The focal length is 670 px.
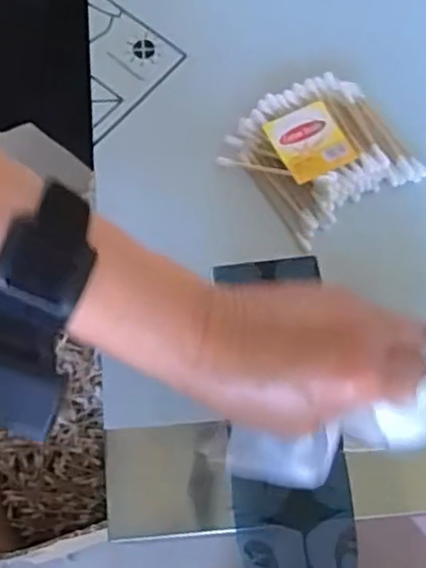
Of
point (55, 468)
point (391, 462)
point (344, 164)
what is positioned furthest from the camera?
point (55, 468)

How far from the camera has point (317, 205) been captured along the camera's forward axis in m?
0.390

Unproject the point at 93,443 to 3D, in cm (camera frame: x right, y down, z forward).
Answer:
(-13.0, 17.6, 72.8)

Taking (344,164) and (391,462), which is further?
(344,164)

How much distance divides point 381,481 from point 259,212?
0.165m

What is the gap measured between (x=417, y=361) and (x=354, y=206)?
12.3 centimetres

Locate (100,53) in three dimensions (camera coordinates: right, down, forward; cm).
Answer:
(-6.9, -14.0, 44.1)

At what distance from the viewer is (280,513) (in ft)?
1.102

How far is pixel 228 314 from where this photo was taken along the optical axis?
1.009 feet

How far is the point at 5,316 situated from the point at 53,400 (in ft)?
0.129

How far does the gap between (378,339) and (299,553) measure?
11.8 centimetres

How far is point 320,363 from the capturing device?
0.959 feet

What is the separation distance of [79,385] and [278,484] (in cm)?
44.4

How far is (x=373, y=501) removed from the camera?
0.336 meters

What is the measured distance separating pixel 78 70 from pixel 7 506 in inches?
18.17

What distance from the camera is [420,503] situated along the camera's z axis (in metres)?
0.333

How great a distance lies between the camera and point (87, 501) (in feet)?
2.383

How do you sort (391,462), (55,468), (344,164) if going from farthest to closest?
(55,468) > (344,164) > (391,462)

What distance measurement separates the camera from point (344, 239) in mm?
397

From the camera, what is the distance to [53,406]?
0.276m

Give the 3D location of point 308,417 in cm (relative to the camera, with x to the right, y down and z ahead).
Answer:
(4.4, 6.1, 30.0)
